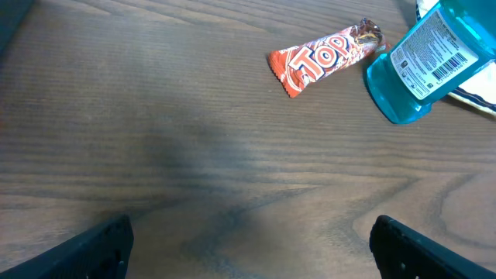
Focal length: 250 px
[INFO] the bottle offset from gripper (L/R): right by 163 mm
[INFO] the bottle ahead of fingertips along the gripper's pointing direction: 148 mm
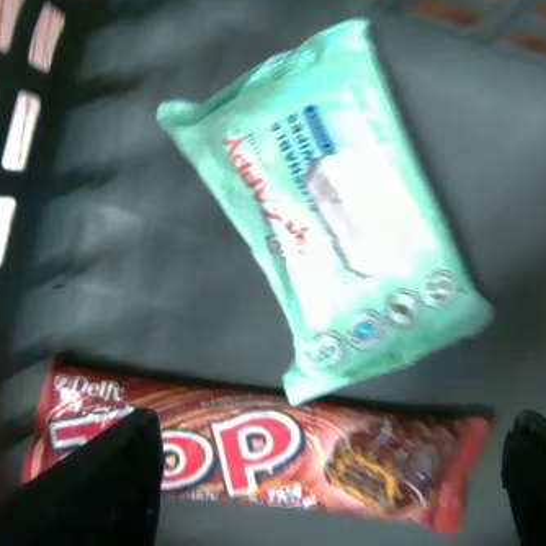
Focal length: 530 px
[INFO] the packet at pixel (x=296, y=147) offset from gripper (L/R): left by 11 mm
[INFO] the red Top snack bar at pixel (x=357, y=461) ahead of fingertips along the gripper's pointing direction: 78 mm
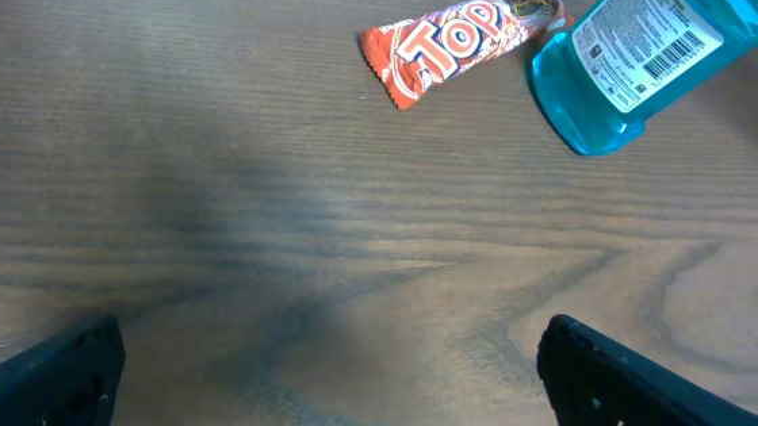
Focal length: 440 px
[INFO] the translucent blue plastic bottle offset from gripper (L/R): right by 163 mm
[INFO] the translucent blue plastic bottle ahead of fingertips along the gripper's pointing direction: 148 mm
